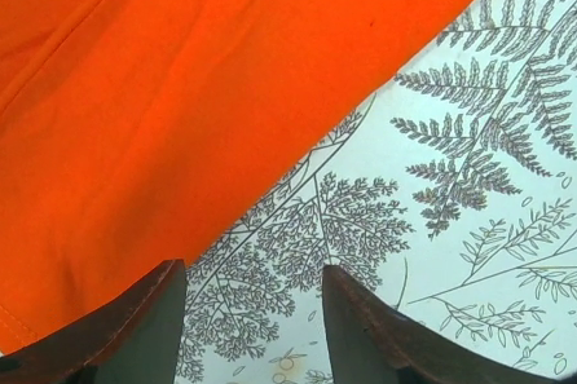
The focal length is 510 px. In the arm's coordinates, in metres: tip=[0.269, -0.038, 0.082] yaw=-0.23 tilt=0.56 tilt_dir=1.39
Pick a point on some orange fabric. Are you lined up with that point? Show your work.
Orange fabric: pixel (89, 75)
Going straight down, the gripper lands at: (258, 206)
Error right in the picture ≈ -0.065 m
Error up in the picture ≈ 0.053 m
Picture right, in the arm's axes = (cos(yaw), sin(yaw)) = (cos(-0.23), sin(-0.23)) = (0.974, -0.228)
Picture up, in the arm's axes = (-sin(yaw), cos(yaw)) = (0.228, 0.974)
Move = error right * picture right + error up * picture up = -0.065 * (0.974, -0.228) + 0.053 * (0.228, 0.974) = (-0.051, 0.066) m
New position = tip + move = (0.269, -0.038) + (-0.051, 0.066) = (0.218, 0.028) m
Length of the move = sqrt((-0.051)^2 + 0.066^2) = 0.083 m
Lined up (within 0.02 m)? 0.083 >= 0.02, so no
